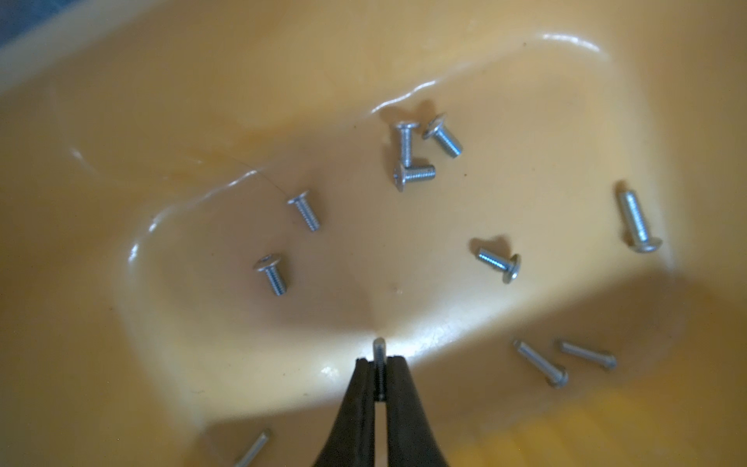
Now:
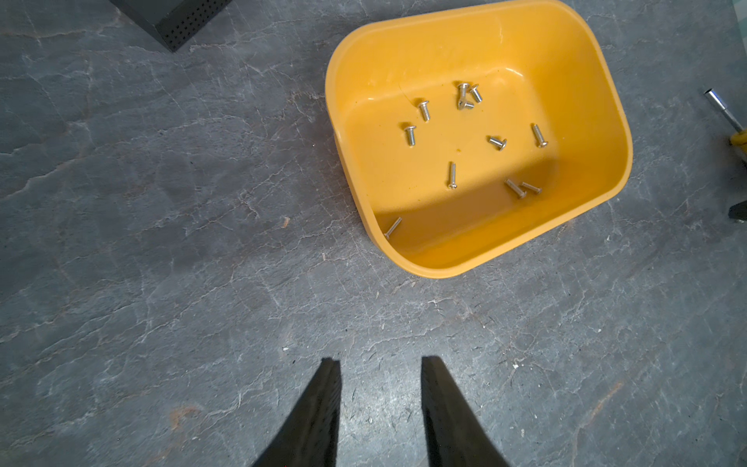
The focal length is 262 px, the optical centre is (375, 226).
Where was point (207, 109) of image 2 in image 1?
out of view
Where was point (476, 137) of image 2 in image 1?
[443, 248]
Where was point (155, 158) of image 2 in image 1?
out of view
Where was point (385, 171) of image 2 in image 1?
[229, 347]
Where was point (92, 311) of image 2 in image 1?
out of view
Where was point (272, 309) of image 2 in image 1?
out of view
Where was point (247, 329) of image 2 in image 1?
out of view
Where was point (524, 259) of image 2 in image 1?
out of view
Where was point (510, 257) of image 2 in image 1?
out of view
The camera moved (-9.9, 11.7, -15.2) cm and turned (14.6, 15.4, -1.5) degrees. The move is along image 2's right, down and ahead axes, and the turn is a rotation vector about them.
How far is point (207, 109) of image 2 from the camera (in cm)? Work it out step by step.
In image 1: out of view, so can't triangulate
Depth ≈ 20.1 cm
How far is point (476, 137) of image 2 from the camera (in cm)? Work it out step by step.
In image 1: (443, 248)
Lens distortion: small
With the camera's turn undone = (443, 248) rotated by (-14.6, -15.4, 1.5) degrees = (371, 318)
Parallax in y = 318 − 137 = 181 px
Pixels from centre = 318 − 226 = 92 px
Depth = (focal length × move down − pixels from centre × move ahead) / parallax = (262 × 11.7 − 92 × (-15.2)) / 181 = (3065.4 − (-1398.4)) / 181 = 4463.8 / 181 = 24.7 cm
